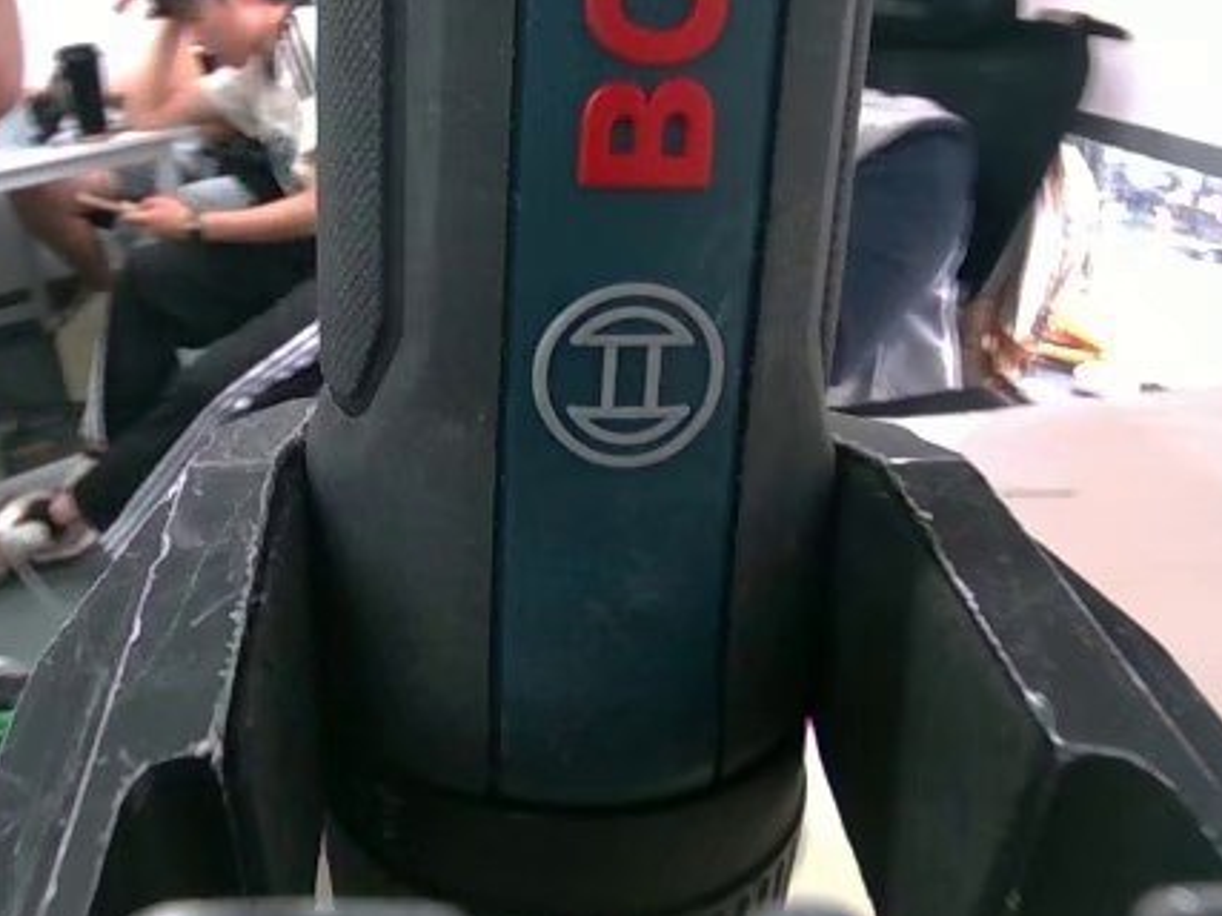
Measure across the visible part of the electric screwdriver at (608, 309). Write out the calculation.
Physical size: about 3.2 cm
Endpoints: (321, 304), (831, 314)
Size in pixels = sqrt((831 - 321)^2 + (314 - 304)^2) = 510 px
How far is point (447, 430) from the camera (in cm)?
6.8
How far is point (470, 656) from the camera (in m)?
0.072
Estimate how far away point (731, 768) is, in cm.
7.7
